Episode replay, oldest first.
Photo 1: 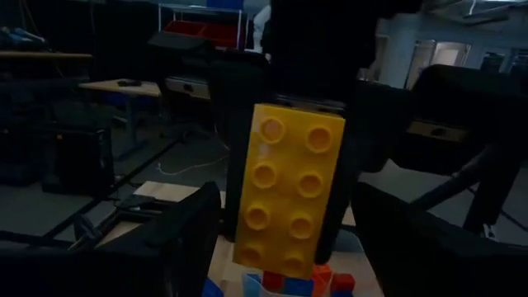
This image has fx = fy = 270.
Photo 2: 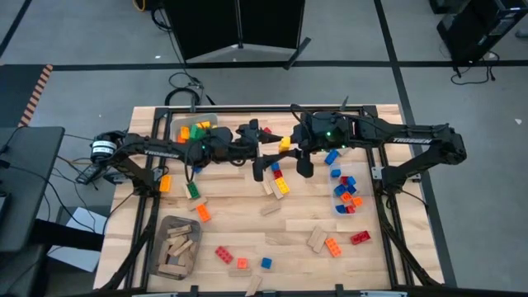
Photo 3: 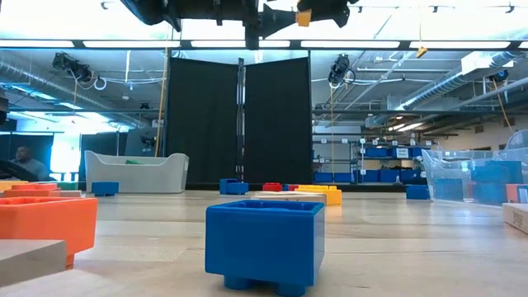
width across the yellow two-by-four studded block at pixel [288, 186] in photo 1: 3 centimetres.
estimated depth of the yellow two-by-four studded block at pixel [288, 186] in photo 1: 9 centimetres.
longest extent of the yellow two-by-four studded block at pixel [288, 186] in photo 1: 6 centimetres.
